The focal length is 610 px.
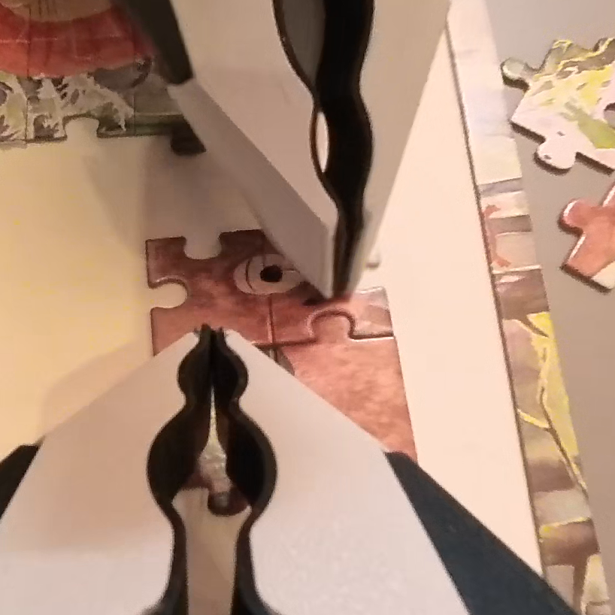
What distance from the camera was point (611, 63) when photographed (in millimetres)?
204

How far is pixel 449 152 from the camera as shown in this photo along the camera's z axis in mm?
187

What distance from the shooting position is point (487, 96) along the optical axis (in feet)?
0.640

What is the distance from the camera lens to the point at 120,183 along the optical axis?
0.560ft

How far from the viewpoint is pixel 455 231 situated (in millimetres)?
178

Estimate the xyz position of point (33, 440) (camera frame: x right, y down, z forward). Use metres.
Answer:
(-0.069, 0.034, 0.140)

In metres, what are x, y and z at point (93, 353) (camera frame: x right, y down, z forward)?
(-0.057, 0.013, 0.151)

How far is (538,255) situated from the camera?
7.01 inches

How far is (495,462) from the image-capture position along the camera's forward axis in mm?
153

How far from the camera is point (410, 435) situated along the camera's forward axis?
0.153 meters

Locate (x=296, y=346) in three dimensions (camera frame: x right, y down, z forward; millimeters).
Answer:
(-4, 12, 159)

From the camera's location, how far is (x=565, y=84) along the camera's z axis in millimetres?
199
